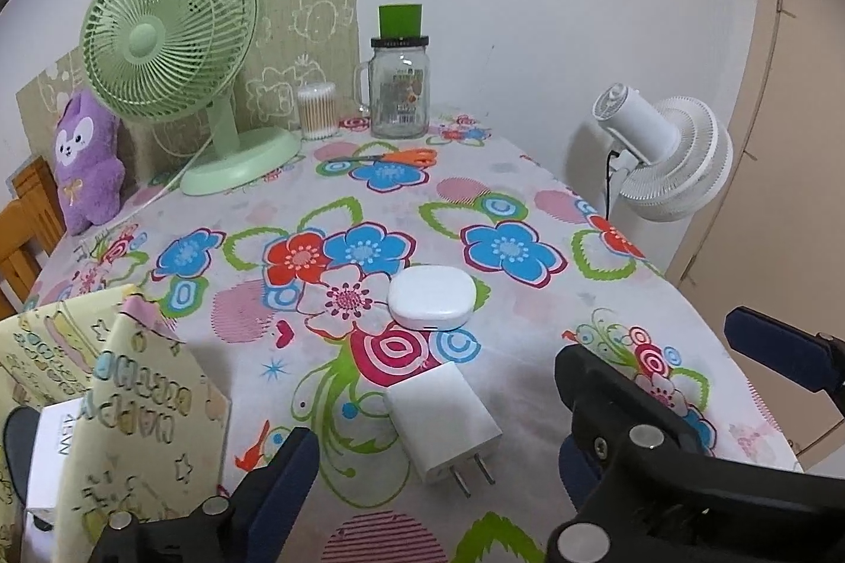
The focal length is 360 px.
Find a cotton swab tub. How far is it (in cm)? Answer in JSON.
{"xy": [318, 111], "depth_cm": 40.8}
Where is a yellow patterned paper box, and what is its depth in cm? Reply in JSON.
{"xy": [155, 401], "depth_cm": 11.0}
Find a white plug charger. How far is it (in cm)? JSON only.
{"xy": [442, 432], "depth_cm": 15.5}
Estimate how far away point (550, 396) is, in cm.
19.4
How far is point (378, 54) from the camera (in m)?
0.341
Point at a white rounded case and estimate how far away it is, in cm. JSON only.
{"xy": [431, 305], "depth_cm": 21.3}
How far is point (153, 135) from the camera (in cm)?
37.0
